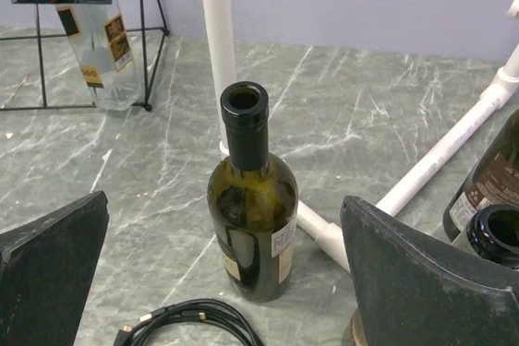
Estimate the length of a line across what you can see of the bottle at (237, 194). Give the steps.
True size ≈ 7.0 cm
Edge pixels: (207, 203), (294, 180)
Size in pixels = √((294 − 207)² + (203 − 180)²) = 90 px
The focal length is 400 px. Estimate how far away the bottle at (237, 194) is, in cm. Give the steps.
Depth = focal length × true size ÷ size in pixels = 400 × 7.0 ÷ 90 = 31.1 cm
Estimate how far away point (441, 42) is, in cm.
65.5
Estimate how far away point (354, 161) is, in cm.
55.7
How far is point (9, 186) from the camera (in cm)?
57.5
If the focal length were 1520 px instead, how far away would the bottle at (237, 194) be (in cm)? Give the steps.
Depth = focal length × true size ÷ size in pixels = 1520 × 7.0 ÷ 90 = 118.2 cm
